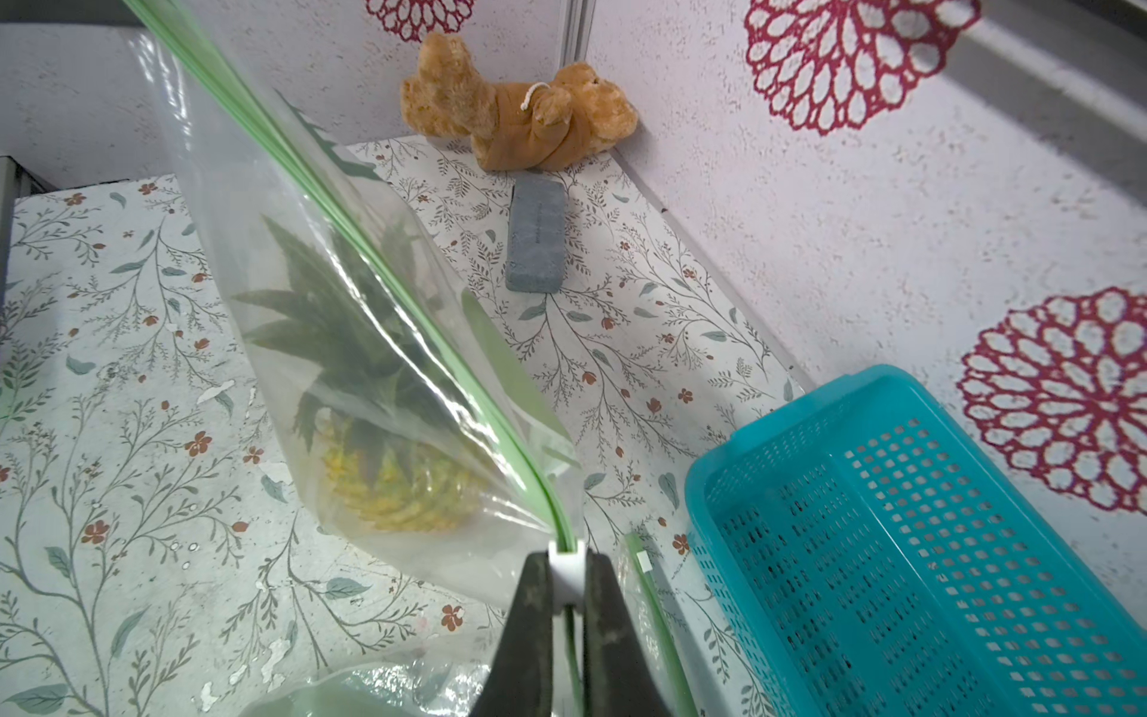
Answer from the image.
Before I do anything, I need to know how wide the grey block is. Use mm. A rough figure will do. Digits only.

67

